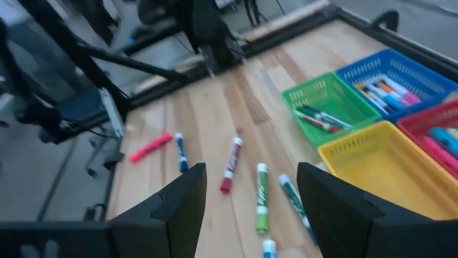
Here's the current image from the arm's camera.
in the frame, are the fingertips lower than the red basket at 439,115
yes

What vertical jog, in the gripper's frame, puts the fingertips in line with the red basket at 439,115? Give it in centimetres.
4.2 cm down

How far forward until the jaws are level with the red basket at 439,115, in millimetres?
226 mm

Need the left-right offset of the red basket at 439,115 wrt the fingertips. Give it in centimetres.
29.5 cm to the right

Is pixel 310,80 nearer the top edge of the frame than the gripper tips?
yes

